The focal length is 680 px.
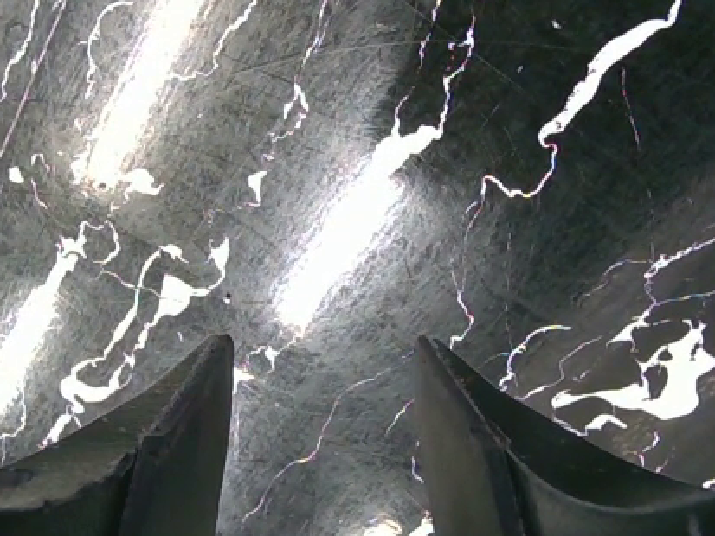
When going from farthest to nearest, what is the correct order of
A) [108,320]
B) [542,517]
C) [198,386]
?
[108,320], [198,386], [542,517]

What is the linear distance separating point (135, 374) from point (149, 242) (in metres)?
0.065

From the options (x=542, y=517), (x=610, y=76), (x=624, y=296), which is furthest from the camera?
(x=624, y=296)

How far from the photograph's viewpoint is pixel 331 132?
0.233m

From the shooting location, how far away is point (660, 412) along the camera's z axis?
9.81 inches

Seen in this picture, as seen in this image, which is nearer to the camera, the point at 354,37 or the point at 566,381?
the point at 354,37

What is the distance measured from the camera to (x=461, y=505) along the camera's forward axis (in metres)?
0.101

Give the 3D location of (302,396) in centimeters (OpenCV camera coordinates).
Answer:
(-2.3, 5.3, 27.9)

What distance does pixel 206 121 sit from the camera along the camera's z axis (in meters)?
0.241

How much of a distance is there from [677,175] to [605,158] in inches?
0.90

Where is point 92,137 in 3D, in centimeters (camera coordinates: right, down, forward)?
(-10.1, -5.0, 25.2)

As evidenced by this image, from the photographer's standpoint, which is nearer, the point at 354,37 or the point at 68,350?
the point at 354,37

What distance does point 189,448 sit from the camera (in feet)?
0.339

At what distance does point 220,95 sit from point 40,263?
0.113 meters

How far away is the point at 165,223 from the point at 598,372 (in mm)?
171

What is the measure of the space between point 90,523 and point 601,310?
208mm

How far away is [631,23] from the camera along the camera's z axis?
202 mm

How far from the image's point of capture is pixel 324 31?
0.220 m

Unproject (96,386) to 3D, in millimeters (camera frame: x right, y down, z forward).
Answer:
(-118, 54, 301)

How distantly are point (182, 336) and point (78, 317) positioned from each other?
0.048 m

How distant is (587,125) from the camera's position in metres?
0.215

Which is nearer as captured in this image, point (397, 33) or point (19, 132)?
point (397, 33)

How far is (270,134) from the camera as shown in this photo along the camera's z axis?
0.238m
